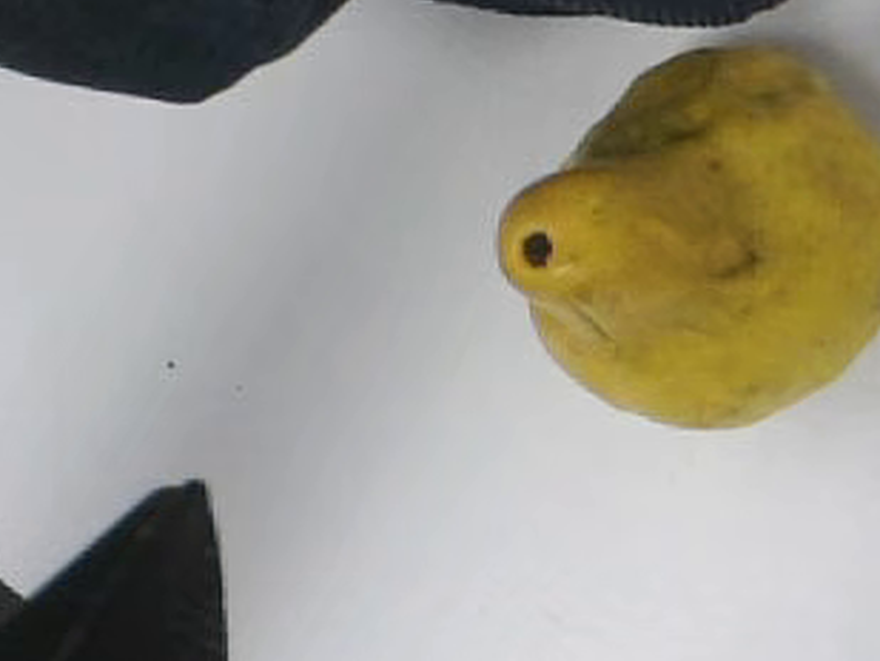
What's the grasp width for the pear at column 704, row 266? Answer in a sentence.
To grasp the pear at column 704, row 266, the gripper must open about 0.069 meters.
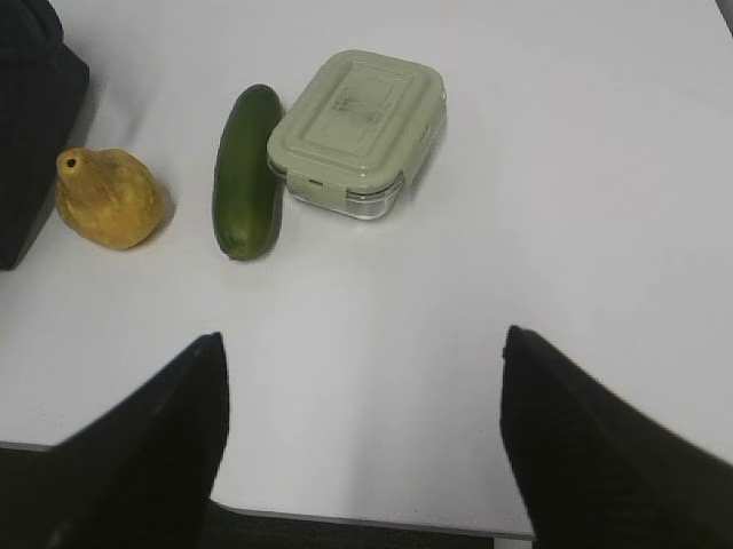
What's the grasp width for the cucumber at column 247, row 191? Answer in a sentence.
To grasp the cucumber at column 247, row 191, the gripper must open about 0.041 meters.
